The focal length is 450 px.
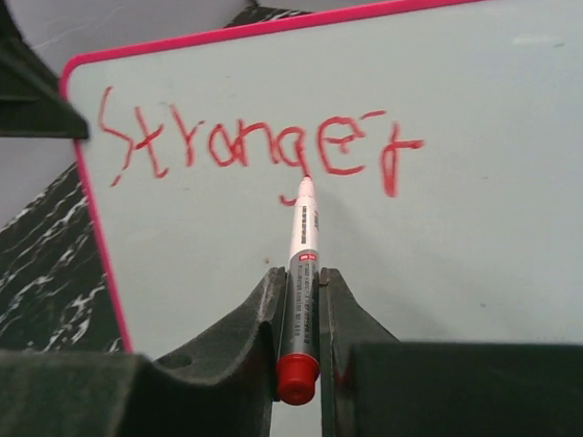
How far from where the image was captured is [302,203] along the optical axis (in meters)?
0.19

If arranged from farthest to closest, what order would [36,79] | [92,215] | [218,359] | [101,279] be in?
1. [101,279]
2. [92,215]
3. [36,79]
4. [218,359]

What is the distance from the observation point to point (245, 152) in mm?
264

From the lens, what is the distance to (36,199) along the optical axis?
2.239 ft

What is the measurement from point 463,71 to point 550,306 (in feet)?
0.39

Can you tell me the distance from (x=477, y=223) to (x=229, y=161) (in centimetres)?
14.3

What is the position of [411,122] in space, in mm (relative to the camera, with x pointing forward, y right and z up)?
(215, 58, 47)

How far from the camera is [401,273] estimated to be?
24.1 cm

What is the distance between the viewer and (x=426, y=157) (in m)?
0.22

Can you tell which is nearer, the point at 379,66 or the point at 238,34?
the point at 379,66

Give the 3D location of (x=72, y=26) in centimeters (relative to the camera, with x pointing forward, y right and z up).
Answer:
(68.5, -31.9, 28.1)

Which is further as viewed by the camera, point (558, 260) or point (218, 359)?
point (558, 260)

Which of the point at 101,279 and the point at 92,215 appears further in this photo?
the point at 101,279

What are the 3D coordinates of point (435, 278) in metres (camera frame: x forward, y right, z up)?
(0.233, 0.076, -0.032)

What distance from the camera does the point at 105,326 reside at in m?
0.49

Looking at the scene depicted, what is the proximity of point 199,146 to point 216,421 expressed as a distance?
238 mm

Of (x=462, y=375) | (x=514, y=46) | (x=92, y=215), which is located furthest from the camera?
(x=92, y=215)

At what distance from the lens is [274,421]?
0.31 meters

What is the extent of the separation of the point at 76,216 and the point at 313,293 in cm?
56.7

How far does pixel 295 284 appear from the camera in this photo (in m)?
0.14

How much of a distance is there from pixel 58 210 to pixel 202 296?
42.6 cm

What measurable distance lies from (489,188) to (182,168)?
7.11 inches

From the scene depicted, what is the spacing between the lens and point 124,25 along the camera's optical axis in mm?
738
